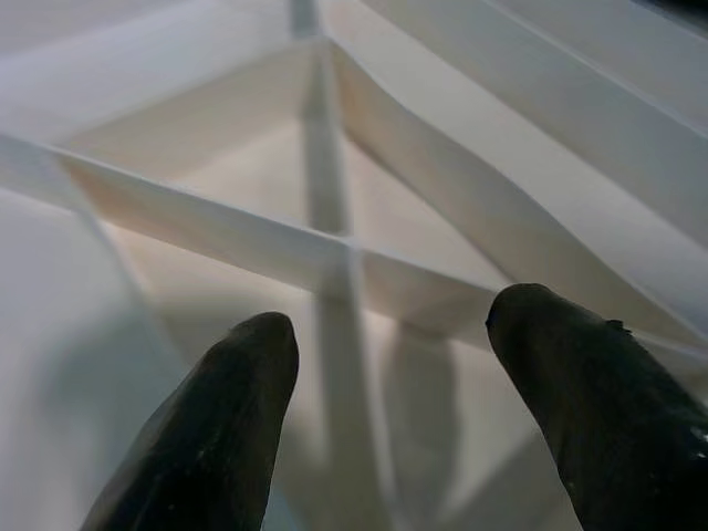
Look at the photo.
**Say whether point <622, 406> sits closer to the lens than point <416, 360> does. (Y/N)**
Y

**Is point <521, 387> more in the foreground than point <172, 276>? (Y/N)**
Y

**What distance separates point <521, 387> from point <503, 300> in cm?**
2 cm

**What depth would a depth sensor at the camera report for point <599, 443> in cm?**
6 cm

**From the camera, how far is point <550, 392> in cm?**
8 cm

